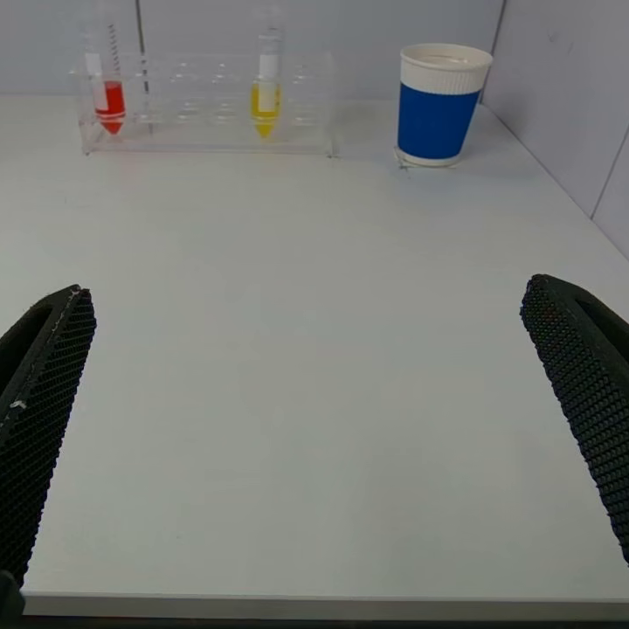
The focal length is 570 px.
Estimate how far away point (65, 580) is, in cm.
21.4
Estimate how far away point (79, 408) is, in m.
0.28
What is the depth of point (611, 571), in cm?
21.9
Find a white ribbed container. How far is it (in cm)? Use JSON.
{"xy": [445, 68], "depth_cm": 45.7}
